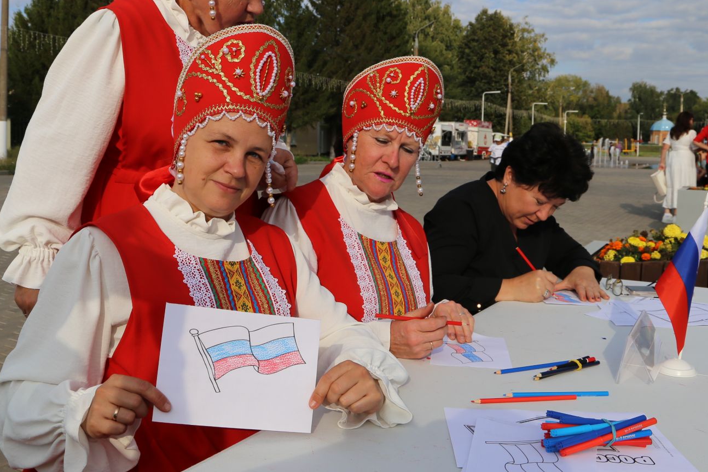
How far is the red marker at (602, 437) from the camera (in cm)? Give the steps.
Opposite edges: (561, 455), (654, 417)
Physical size across the view ≈ 23.1 cm
Size in the image = √((654 − 561)² + (455 − 417)²) = 100 px
Focal length ≈ 780 px
Depth = focal length × physical size ÷ size in the image = 780 × 23.1 ÷ 100 = 180.2 cm
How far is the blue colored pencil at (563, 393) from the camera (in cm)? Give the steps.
Opposite edges: (505, 394), (609, 393)
Physical size across the view ≈ 30.3 cm
Size in the image = √((609 − 505)² + (394 − 393)²) = 104 px
Depth = focal length × physical size ÷ size in the image = 780 × 30.3 ÷ 104 = 227.2 cm
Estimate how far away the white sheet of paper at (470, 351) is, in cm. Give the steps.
Opposite edges: (429, 356), (511, 363)
Physical size across the view ≈ 27.7 cm
Size in the image = √((511 − 429)² + (363 − 356)²) = 82 px
Depth = focal length × physical size ÷ size in the image = 780 × 27.7 ÷ 82 = 263.5 cm
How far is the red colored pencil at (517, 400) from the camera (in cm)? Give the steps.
Opposite edges: (470, 401), (577, 397)
Physical size across the view ≈ 29.5 cm
Size in the image = √((577 − 470)² + (401 − 397)²) = 107 px
Depth = focal length × physical size ÷ size in the image = 780 × 29.5 ÷ 107 = 215.0 cm
